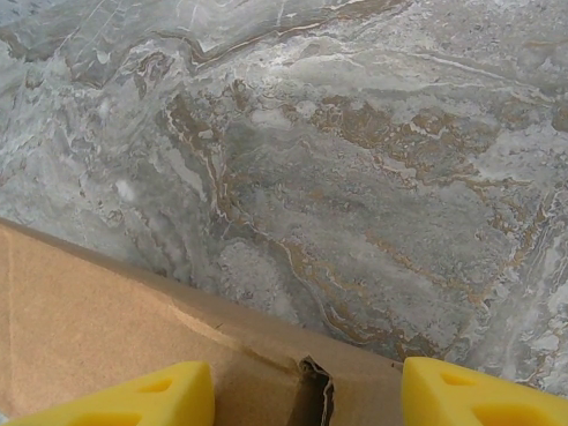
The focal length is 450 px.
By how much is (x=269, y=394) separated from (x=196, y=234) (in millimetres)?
261

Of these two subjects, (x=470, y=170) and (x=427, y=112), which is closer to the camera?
(x=470, y=170)

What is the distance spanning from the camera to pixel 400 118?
0.272 meters

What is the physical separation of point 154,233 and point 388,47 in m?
0.227

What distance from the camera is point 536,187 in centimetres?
21.9

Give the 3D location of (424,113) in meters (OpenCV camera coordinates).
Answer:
(0.083, -0.059, 0.264)

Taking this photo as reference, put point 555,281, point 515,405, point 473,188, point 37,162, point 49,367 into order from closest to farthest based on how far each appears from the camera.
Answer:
point 515,405
point 49,367
point 555,281
point 473,188
point 37,162

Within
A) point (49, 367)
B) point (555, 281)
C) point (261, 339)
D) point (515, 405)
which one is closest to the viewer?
point (515, 405)

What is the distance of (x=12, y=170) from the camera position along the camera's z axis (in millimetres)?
537

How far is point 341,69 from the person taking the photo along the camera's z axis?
30.8 centimetres

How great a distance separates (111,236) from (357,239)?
0.234 meters

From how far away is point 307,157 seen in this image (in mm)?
303

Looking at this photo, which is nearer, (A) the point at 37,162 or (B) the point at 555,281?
(B) the point at 555,281

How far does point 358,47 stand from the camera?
305 millimetres

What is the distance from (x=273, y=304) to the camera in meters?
0.287

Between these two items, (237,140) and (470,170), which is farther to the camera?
(237,140)

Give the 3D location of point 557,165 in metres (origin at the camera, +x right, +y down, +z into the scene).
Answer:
(0.135, -0.023, 0.216)

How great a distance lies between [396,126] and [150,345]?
209 millimetres

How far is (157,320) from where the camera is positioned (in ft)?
0.360

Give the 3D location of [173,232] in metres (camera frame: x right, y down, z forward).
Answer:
(-0.086, 0.015, 0.355)

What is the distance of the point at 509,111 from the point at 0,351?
0.812 ft

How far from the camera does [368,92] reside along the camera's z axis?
0.290m

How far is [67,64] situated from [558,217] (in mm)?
534
